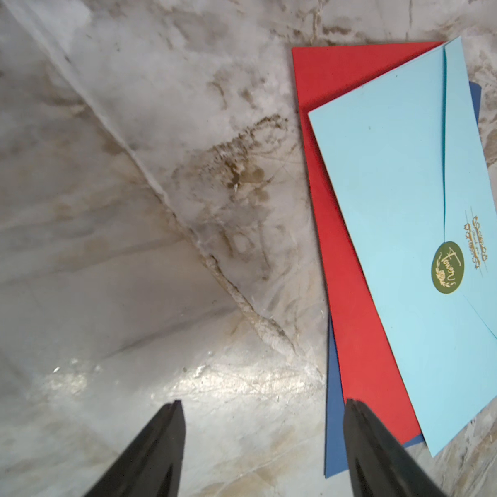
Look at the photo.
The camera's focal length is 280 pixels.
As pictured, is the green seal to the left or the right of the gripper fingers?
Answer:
Right.
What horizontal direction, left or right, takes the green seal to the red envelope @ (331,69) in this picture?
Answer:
Left.
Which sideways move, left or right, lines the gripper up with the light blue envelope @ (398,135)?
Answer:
Right.
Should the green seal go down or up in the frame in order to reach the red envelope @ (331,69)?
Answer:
Up.
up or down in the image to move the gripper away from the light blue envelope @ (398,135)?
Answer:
Down.
